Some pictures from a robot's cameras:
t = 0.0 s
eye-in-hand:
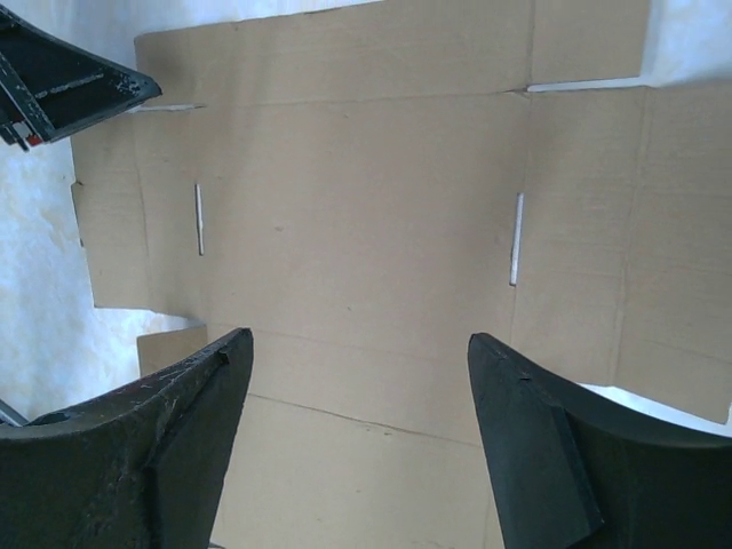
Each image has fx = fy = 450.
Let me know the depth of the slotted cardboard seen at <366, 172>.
About 31 cm.

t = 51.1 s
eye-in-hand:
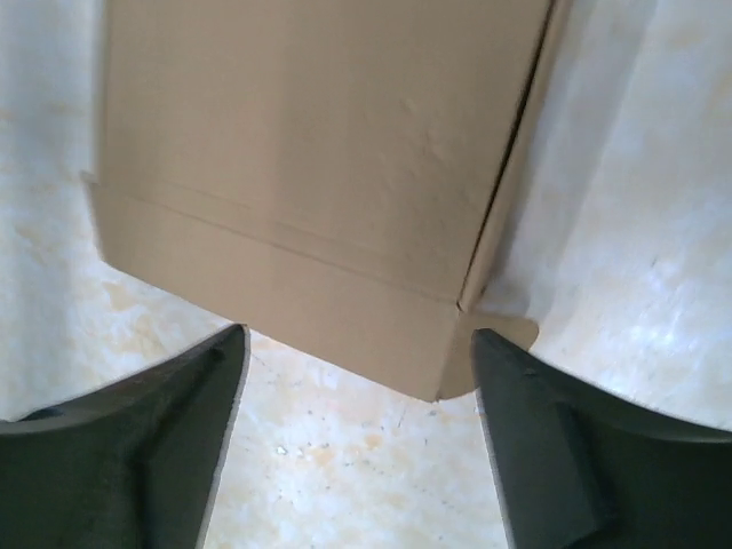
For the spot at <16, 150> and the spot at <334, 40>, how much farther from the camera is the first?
About 20 cm.

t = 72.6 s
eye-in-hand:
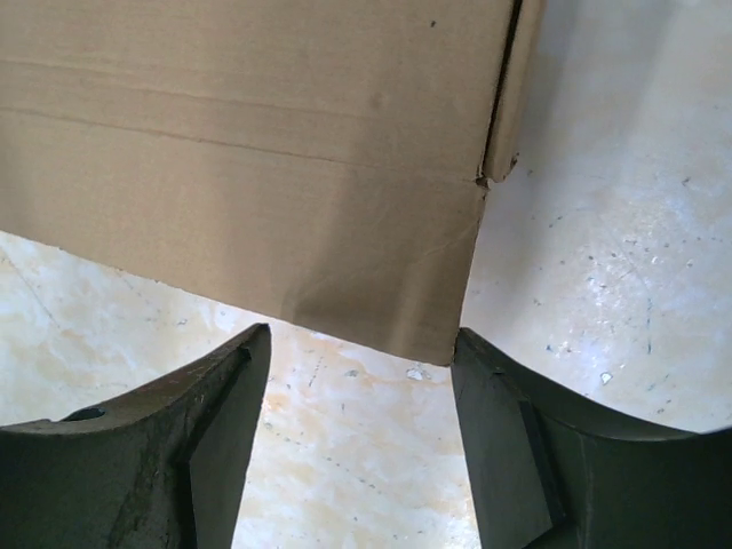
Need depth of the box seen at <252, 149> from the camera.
About 13 cm.

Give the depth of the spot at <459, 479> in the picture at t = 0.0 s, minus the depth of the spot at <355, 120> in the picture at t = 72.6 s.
22 cm.

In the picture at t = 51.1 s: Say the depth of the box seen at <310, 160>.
About 24 cm.

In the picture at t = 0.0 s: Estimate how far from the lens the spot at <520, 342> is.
About 30 cm.

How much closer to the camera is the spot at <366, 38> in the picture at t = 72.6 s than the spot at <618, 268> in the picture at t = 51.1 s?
14 cm.

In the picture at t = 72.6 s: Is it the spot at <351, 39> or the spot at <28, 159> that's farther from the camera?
The spot at <28, 159>.

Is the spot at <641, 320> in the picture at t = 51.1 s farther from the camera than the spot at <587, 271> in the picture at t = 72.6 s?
Yes.

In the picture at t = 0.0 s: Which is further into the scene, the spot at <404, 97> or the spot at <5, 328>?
The spot at <5, 328>.

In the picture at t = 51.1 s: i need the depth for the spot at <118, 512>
About 7 cm.

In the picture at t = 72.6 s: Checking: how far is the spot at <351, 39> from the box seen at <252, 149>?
About 4 cm.

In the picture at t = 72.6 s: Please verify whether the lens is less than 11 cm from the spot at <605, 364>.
No.

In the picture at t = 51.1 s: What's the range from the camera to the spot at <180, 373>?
About 10 cm.

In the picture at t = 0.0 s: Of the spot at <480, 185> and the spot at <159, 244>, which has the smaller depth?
The spot at <480, 185>.

